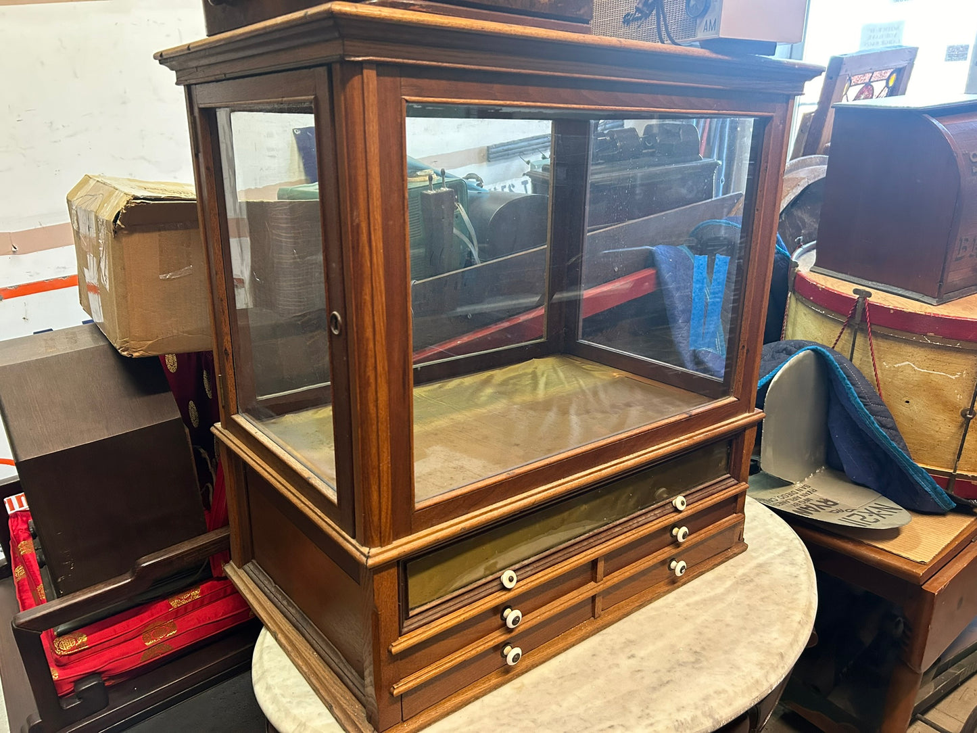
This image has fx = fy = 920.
What is the distance between the camera and the red cushion located at (123, 627)?
[A] 8.3ft [B] 15.1ft [C] 4.6ft [D] 2.5ft
-> [C] 4.6ft
In this picture, how far from the camera is the cardboard box?
[A] 4.3ft [B] 2.0ft [C] 9.3ft
-> [A] 4.3ft
Could you figure out which of the point at (142, 414) and the point at (389, 188) is farther away?
[A] the point at (389, 188) [B] the point at (142, 414)
-> [B] the point at (142, 414)
What is the direct line distance between the cardboard box located at (142, 264) and the red cushion located at (123, 627)?
[A] 1.8ft [B] 1.0ft [C] 0.3ft [D] 0.5ft
-> [A] 1.8ft
Roughly how far is the point at (389, 188) from the point at (36, 188) in the actual scene?
[A] 6.7ft [B] 4.1ft
-> [B] 4.1ft
